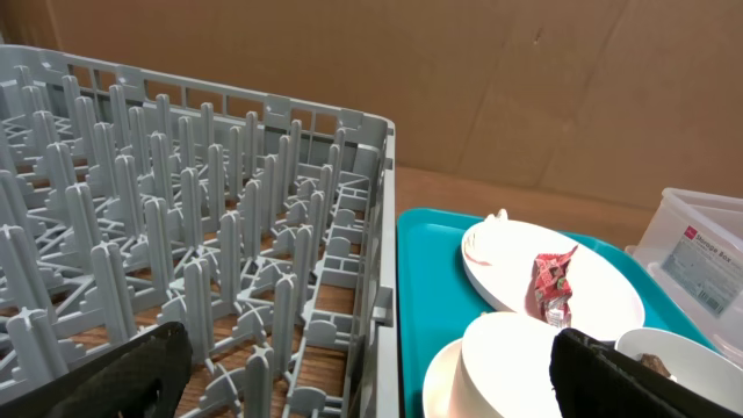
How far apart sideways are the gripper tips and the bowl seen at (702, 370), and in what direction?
right by 258 mm

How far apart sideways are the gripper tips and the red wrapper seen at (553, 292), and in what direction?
right by 161 mm

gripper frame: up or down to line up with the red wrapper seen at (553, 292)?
down

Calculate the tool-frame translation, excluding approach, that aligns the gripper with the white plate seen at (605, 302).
right by 238 mm; down by 181 mm

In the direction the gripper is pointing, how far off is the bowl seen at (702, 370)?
136 mm

